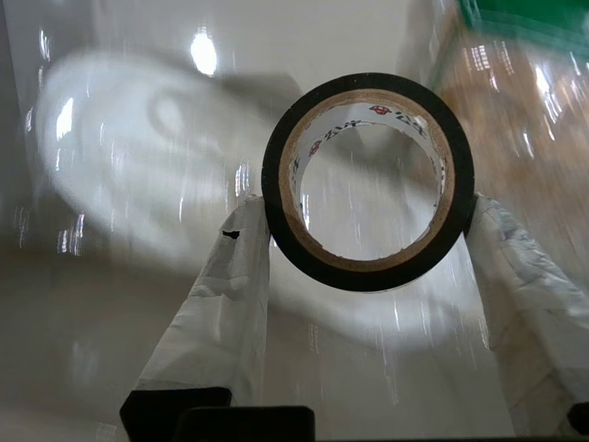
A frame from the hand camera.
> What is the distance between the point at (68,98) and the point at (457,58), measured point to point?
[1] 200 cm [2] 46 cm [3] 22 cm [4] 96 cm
[3]
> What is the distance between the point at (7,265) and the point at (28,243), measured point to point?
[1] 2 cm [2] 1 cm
[1]
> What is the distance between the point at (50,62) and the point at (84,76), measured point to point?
5 cm.
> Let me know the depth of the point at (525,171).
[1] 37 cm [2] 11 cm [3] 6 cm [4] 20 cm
[4]
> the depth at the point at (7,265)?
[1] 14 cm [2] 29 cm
[2]
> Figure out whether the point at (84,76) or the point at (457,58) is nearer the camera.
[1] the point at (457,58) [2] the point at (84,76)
[1]
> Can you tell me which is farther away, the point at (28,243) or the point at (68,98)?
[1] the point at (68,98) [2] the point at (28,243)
[2]
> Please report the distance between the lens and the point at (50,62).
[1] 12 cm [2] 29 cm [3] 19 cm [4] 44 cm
[2]
